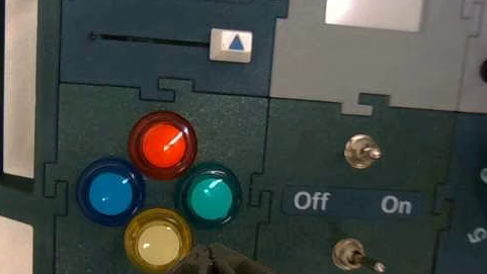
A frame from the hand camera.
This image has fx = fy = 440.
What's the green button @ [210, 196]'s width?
about 21 millimeters
